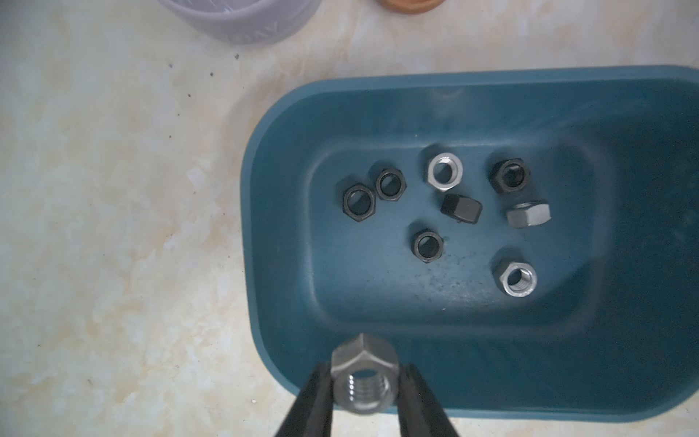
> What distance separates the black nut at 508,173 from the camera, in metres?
0.169 metres or so.
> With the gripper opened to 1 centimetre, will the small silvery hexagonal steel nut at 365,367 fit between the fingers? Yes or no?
No.
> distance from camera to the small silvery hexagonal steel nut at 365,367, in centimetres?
About 8.5 centimetres from the camera.
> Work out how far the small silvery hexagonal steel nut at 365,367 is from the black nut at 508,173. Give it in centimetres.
That's roughly 15.4 centimetres.
